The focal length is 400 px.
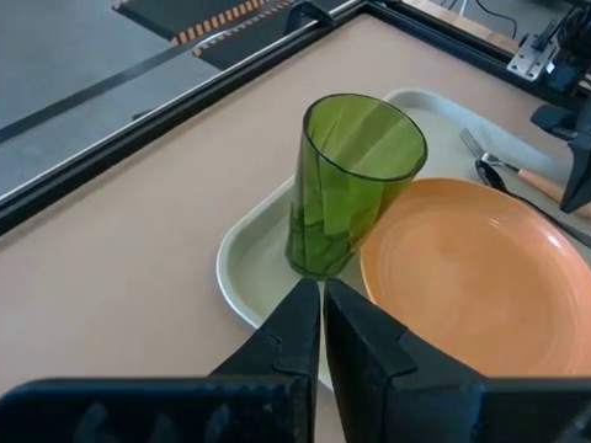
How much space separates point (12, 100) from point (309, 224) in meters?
2.18

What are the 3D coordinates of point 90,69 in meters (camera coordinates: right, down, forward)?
(-1.106, -0.820, 2.113)

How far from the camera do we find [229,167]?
1.583 ft

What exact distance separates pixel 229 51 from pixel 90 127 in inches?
38.27

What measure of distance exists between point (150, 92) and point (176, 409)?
2266mm

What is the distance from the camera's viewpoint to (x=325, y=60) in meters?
0.67

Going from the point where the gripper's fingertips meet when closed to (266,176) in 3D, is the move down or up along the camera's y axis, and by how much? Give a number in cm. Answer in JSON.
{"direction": "up", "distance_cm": 7.5}

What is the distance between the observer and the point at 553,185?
575 mm

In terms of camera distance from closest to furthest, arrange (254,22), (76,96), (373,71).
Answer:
(373,71) → (76,96) → (254,22)

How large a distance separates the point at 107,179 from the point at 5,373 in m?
0.22

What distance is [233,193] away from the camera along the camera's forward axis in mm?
461

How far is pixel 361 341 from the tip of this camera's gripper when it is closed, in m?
0.04

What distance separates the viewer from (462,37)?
834 millimetres

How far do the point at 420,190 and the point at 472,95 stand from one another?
0.36m

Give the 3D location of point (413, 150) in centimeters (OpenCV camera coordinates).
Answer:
(9.1, -5.5, 31.2)

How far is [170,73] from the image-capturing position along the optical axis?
2.18 metres

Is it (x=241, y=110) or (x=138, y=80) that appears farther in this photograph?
(x=138, y=80)

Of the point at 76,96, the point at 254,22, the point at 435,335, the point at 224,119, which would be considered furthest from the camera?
the point at 254,22

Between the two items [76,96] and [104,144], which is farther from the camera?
[76,96]

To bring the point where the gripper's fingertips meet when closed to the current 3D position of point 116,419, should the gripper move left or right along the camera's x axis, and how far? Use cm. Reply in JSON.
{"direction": "left", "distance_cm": 2.3}

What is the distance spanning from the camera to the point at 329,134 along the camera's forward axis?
33.1cm

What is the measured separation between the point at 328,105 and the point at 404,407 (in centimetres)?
28.9

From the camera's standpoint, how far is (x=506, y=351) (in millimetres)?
378

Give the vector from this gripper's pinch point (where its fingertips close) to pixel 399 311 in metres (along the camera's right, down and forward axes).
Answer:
(0.094, 0.068, 0.279)

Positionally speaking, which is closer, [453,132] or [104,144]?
[104,144]

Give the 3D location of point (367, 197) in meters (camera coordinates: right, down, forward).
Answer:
(0.051, -0.017, 0.286)

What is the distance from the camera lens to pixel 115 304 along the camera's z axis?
1.212 ft
